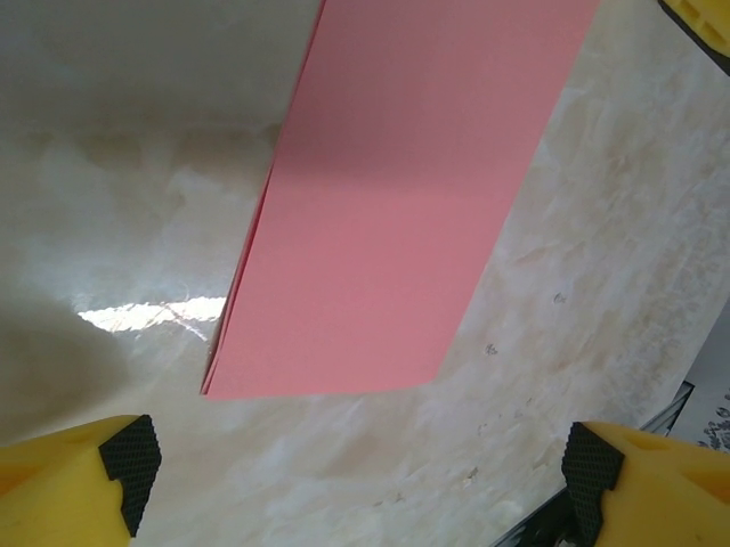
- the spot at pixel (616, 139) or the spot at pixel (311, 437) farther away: The spot at pixel (616, 139).
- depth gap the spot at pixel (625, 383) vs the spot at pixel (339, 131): 27.5 centimetres.
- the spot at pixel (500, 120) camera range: 14.4 centimetres.
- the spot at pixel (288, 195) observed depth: 10.8 centimetres.
